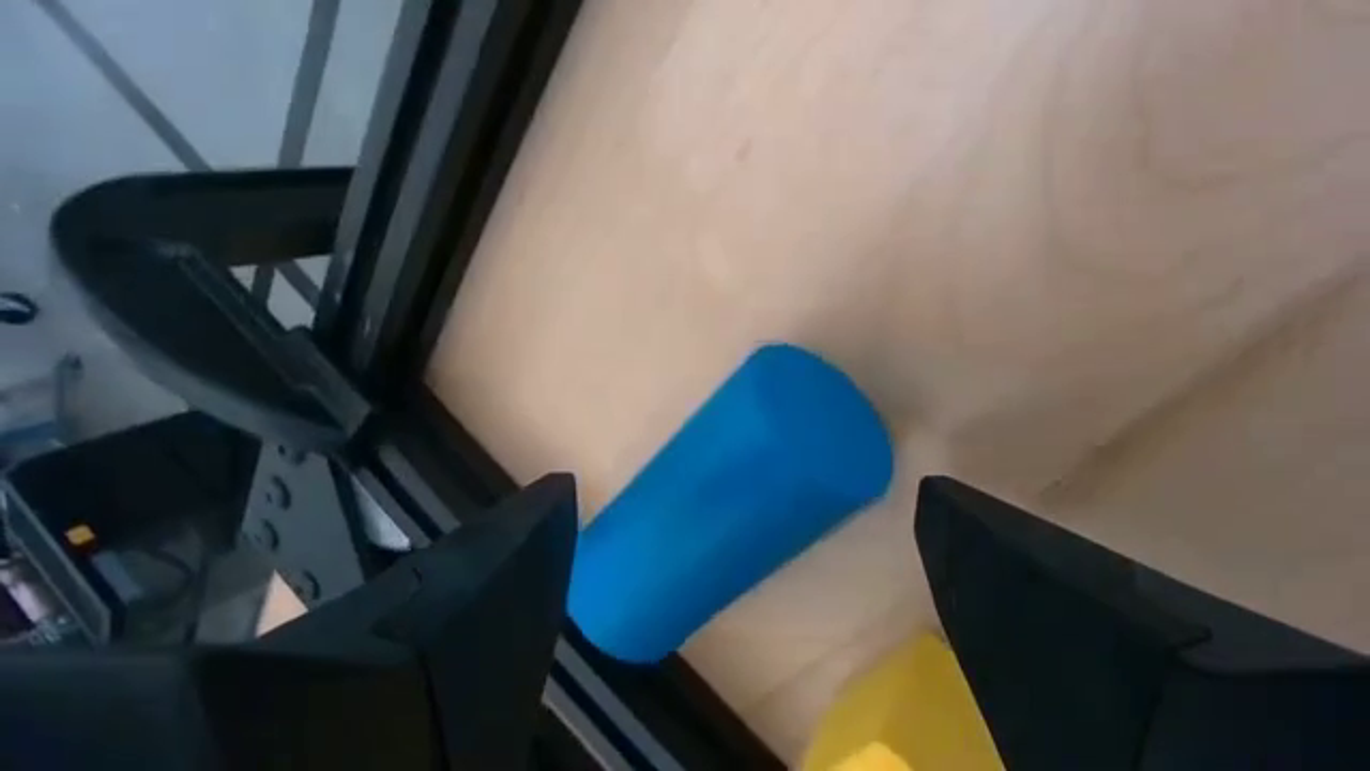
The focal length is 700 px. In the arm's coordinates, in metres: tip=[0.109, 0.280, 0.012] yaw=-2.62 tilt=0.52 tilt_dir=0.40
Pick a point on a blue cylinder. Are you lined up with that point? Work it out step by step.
Blue cylinder: at (773, 463)
Where the gripper would land: (754, 514)
Offset right in the image ≈ 0.006 m
Offset up in the image ≈ 0.012 m
Image right, in the arm's axes = (cos(yaw), sin(yaw)) = (cos(-2.62), sin(-2.62)) = (-0.867, -0.498)
Image up, in the arm's axes = (-sin(yaw), cos(yaw)) = (0.498, -0.867)
Move = offset right × image right + offset up × image up = 0.006 × (-0.867, -0.498) + 0.012 × (0.498, -0.867) = (0.001, -0.013) m
Goal = tip + move = (0.109, 0.280) + (0.001, -0.013) = (0.110, 0.267) m
Distance to move = √(0.001² + (-0.013)²) = 0.013 m
Lined up (within 0.02 m)? 0.013 < 0.02, so yes
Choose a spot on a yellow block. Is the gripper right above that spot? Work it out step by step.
Yellow block: at (902, 724)
Where the gripper would land: (754, 514)
Offset right in the image ≈ 0.026 m
Offset up in the image ≈ -0.029 m
Image right, in the arm's axes = (cos(yaw), sin(yaw)) = (cos(-2.62), sin(-2.62)) = (-0.867, -0.498)
Image up, in the arm's axes = (-sin(yaw), cos(yaw)) = (0.498, -0.867)
Move = offset right × image right + offset up × image up = 0.026 × (-0.867, -0.498) + (-0.029) × (0.498, -0.867) = (-0.037, 0.012) m
Goal = tip + move = (0.109, 0.280) + (-0.037, 0.012) = (0.072, 0.292) m
Distance to move = √((-0.037)² + 0.012²) = 0.039 m
Lined up (within 0.02 m)? 0.039 ≥ 0.02, so no
